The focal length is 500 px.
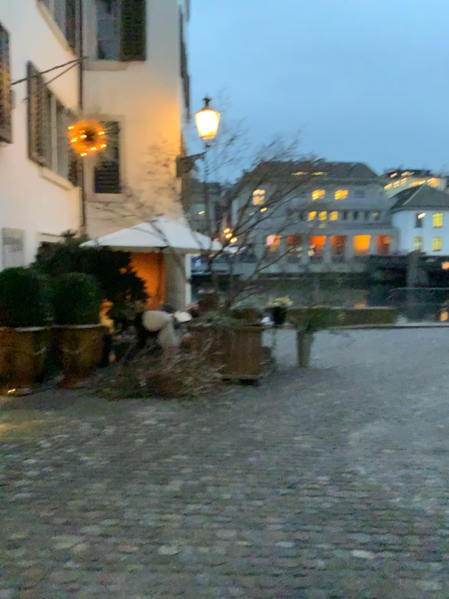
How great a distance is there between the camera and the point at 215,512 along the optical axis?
9.17ft

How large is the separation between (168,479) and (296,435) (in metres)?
1.44

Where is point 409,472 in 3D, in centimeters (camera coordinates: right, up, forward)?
(130, -126, 348)

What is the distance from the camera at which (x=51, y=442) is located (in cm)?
386

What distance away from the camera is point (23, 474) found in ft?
10.5

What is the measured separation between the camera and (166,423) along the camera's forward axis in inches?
177

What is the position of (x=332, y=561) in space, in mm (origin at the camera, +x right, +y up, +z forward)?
(508, -1258, 2326)

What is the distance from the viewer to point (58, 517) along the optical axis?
8.68 ft

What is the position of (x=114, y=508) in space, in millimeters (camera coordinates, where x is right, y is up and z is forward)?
(-614, -1210, 2799)

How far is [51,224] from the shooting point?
2822mm

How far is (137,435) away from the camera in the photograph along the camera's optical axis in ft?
13.6

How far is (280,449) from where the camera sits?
3.91 metres

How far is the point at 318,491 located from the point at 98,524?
4.47ft

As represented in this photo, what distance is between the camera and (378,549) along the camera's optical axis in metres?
2.46
